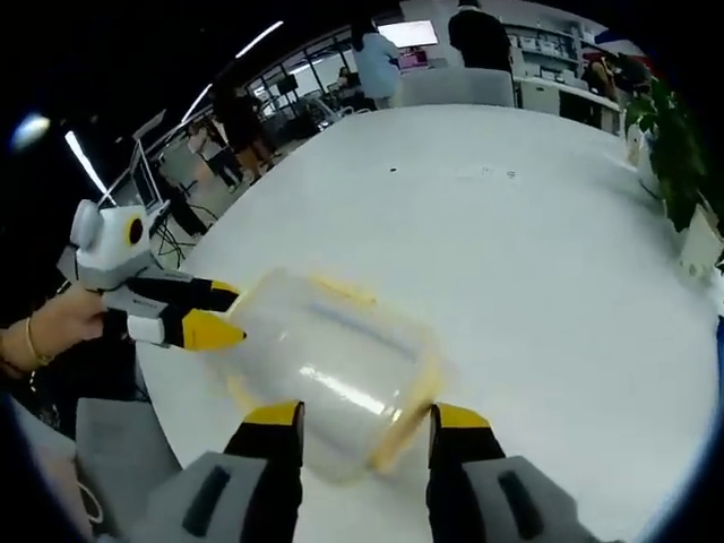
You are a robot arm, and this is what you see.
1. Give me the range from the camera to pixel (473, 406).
15.4 cm
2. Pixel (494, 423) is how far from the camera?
13.9 cm
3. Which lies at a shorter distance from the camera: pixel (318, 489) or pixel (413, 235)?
Pixel (318, 489)
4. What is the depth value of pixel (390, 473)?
14.2 cm
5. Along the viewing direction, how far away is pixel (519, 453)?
11.7 cm
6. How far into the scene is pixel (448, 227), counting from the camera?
27.1 cm
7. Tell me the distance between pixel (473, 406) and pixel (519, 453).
5.8 cm
